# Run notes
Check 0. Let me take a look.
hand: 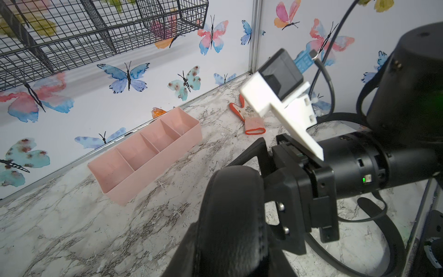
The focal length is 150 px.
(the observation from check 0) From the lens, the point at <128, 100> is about 20.8 inches away.
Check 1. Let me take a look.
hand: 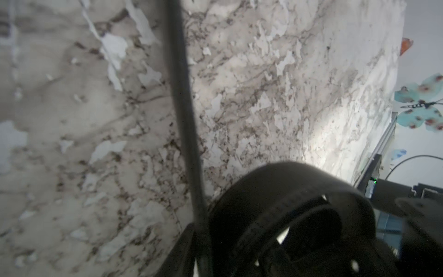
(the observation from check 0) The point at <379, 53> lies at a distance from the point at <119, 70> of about 30.6 inches.
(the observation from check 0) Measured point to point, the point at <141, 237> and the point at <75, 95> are 15.8 inches apart.
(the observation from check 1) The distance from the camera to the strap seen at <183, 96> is 3.1 inches.
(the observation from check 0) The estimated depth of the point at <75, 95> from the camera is 16.9 inches.
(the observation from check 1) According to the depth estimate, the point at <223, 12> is 3.4 inches from the camera.
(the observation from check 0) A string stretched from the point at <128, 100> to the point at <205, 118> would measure 10.5 inches.
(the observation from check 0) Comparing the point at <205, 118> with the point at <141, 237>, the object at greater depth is the point at <205, 118>.
